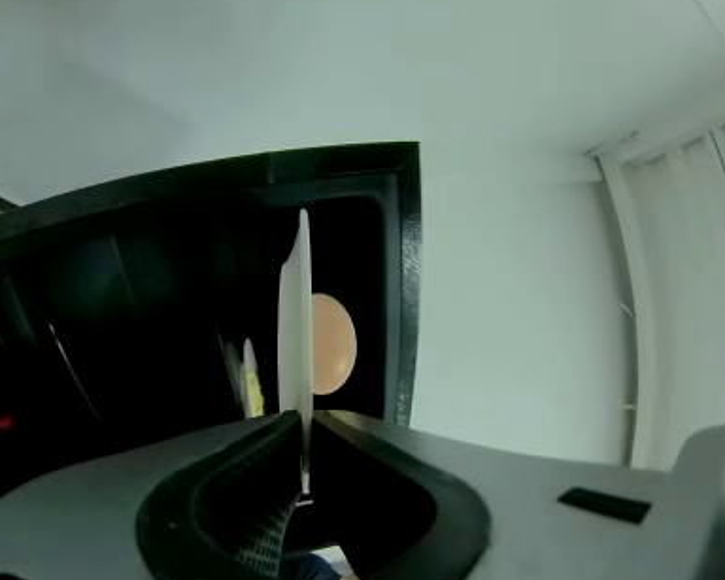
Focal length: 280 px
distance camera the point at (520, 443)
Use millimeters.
Roughly 1199 millimeters.

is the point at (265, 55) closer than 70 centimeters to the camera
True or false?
True

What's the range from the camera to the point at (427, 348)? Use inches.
I'd say 43.3 inches.

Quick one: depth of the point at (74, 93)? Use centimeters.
Around 31.5 centimeters.

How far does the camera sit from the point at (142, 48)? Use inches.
I'd say 12.2 inches.

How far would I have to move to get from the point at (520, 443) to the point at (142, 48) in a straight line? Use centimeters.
My estimate is 182.1 centimeters.

